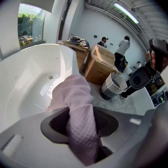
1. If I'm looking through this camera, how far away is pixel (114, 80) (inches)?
36.0 inches
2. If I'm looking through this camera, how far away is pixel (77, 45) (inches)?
29.2 inches
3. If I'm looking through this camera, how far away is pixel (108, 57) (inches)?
38.3 inches
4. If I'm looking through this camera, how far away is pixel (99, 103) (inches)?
31.6 inches
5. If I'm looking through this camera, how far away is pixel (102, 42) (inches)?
59.7 inches
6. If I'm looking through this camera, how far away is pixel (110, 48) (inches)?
97.5 inches
